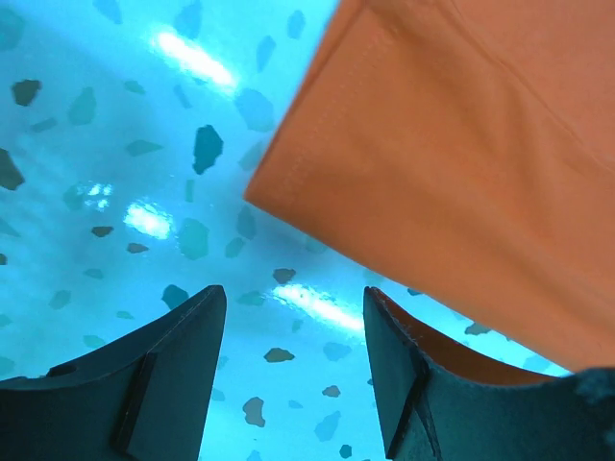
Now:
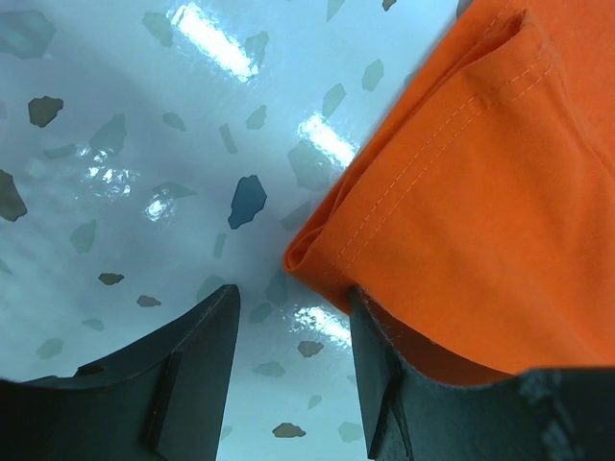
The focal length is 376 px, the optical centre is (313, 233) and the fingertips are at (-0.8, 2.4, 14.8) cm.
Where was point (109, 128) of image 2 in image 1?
[81, 100]
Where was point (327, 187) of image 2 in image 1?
[273, 127]
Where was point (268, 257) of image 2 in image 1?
[233, 196]
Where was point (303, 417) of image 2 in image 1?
[289, 341]
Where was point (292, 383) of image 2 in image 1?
[274, 310]
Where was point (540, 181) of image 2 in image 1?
[459, 94]
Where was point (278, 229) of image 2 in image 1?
[237, 169]
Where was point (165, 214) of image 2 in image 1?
[139, 169]
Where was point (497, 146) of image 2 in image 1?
[413, 69]
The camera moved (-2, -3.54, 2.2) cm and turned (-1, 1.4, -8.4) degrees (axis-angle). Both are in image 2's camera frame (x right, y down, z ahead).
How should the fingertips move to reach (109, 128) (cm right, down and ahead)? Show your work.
Same point in image 1: (81, 100)
Lens distortion: small
Corrected for the turn = (81, 100) rotated by (1, -1.4, 8.4) degrees = (89, 57)
Disparity in y = 57 − 128 = -71 px
Pixels from centre = 57 − 233 = -176 px
Depth = (focal length × move down − pixels from centre × move ahead) / disparity = (376 × (-3.54) − (-176) × 2.2) / (-71) = (-1331.04 − (-387.2)) / (-71) = -943.84 / (-71) = 13.3 cm
Right of the camera = (x − centre x) × depth / focal length = (109 − 313) × 13.3 / 376 = -7.2 cm
Down from the camera = (y − centre y) × depth / focal length = (128 − 233) × 13.3 / 376 = -3.7 cm
From the fingertips = (right, down, depth) − fingertips = (-7.2, -3.7, 13.3) − (-0.8, 2.4, 14.8) = (-6.4, -6.1, -1.5) cm
Would the fingertips close on that exact spot? no
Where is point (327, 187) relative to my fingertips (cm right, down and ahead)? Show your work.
Same point in image 1: (273, 127)
Lens distortion: small
Corrected for the turn = (273, 127) rotated by (1, -1.4, 8.4) degrees = (280, 114)
Disparity in y = 114 − 187 = -73 px
Pixels from centre = 114 − 233 = -119 px
Depth = (focal length × move down − pixels from centre × move ahead) / disparity = (376 × (-3.54) − (-119) × 2.2) / (-73) = (-1331.04 − (-261.8)) / (-73) = -1069.24 / (-73) = 14.6 cm
Right of the camera = (x − centre x) × depth / focal length = (327 − 313) × 14.6 / 376 = 0.5 cm
Down from the camera = (y − centre y) × depth / focal length = (187 − 233) × 14.6 / 376 = -1.8 cm
From the fingertips = (right, down, depth) − fingertips = (0.5, -1.8, 14.6) − (-0.8, 2.4, 14.8) = (1.3, -4.2, -0.2) cm
Would the fingertips close on that exact spot? no
